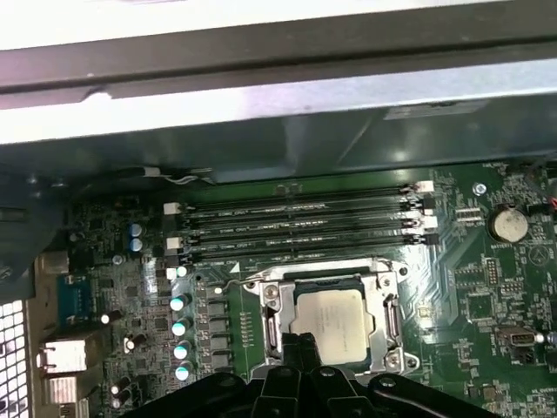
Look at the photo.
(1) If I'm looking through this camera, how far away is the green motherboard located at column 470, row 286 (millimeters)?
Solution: Approximately 210 mm.
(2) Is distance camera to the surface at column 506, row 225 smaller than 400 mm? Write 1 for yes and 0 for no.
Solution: 1
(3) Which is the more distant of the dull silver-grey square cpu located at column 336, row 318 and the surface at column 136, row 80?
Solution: The dull silver-grey square cpu located at column 336, row 318 is the more distant one.
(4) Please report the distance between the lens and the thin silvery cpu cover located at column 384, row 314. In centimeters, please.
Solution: That's 20.5 cm.
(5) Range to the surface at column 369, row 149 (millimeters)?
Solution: 160 mm or so.
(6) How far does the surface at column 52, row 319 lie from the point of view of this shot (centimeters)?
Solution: 19.7 cm from the camera.
